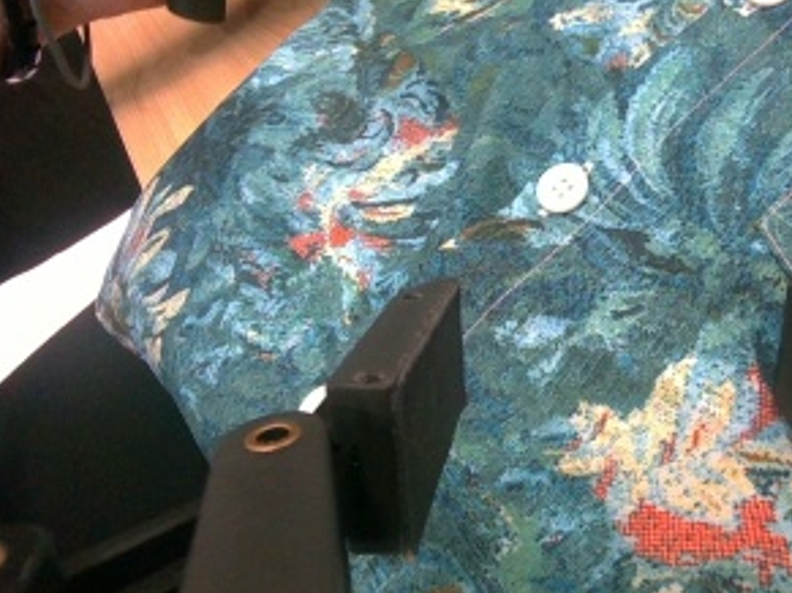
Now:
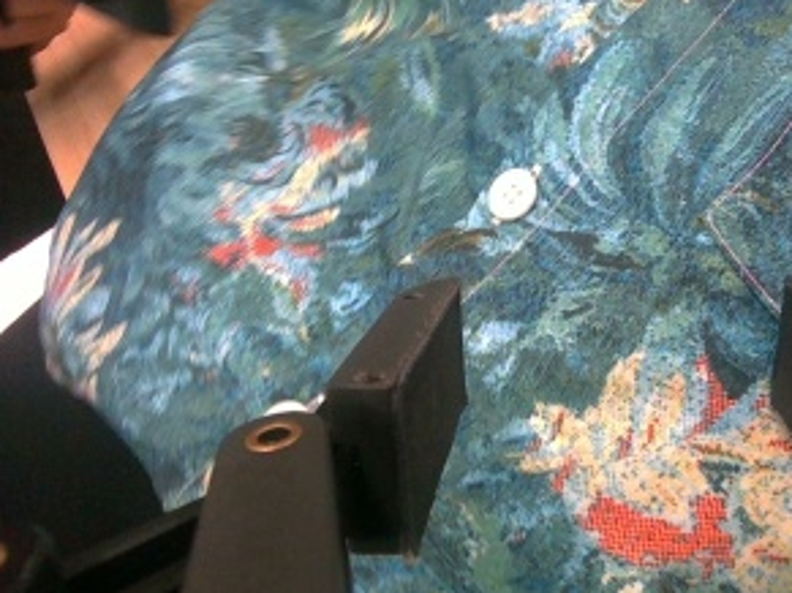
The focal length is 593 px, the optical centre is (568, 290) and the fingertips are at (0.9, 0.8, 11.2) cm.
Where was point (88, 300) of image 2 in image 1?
[156, 260]
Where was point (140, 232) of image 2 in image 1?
[213, 201]
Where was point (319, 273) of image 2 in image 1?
[384, 266]
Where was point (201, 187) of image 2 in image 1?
[287, 170]
